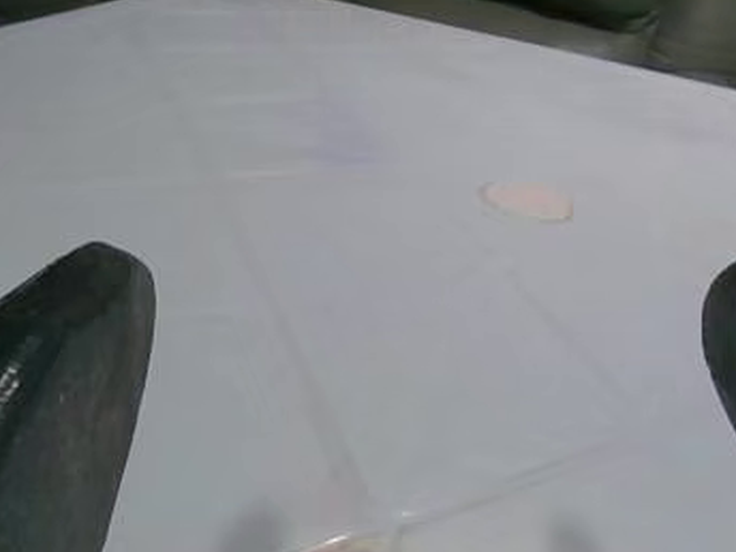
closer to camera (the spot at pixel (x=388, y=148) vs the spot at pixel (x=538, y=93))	the spot at pixel (x=388, y=148)
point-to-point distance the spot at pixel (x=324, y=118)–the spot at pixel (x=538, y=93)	22.5 cm
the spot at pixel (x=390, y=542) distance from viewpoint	22.8 cm
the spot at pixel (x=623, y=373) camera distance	32.3 cm
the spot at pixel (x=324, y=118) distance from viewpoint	53.0 cm
